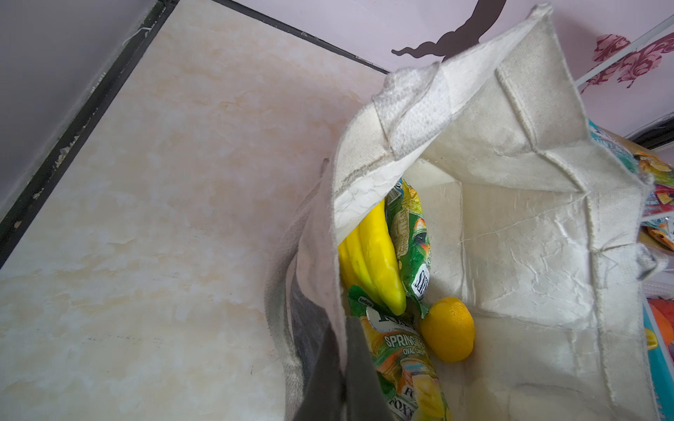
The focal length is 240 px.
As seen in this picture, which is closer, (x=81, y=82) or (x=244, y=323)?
(x=244, y=323)

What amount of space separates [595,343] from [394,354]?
0.571 feet

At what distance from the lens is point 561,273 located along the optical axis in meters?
0.220

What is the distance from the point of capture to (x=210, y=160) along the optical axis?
33.7cm

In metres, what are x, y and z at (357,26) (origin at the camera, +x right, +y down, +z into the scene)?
(0.038, -0.345, 0.495)

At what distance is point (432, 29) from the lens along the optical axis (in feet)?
1.607

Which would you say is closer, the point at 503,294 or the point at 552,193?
the point at 552,193

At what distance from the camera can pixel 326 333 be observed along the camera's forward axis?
7.9 cm

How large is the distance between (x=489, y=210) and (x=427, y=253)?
90 millimetres

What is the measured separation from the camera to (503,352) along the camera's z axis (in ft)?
0.846

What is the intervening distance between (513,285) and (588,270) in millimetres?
69

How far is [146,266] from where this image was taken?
0.889ft

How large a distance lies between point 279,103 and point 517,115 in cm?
35.7

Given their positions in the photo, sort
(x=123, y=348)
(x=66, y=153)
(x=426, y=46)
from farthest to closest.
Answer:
(x=426, y=46) > (x=66, y=153) > (x=123, y=348)

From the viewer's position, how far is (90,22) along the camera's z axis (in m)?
0.338

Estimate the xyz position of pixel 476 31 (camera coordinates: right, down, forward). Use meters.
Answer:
(0.282, -0.329, 0.486)

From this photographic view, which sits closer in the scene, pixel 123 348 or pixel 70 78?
pixel 123 348

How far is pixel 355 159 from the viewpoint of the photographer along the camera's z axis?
0.108m

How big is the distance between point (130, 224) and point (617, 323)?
0.497m

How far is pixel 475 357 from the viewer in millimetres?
279

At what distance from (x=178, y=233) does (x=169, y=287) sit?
59 mm

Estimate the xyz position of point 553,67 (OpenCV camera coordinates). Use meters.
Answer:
(0.116, -0.068, 0.128)

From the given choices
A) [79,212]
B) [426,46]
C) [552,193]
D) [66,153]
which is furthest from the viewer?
[426,46]
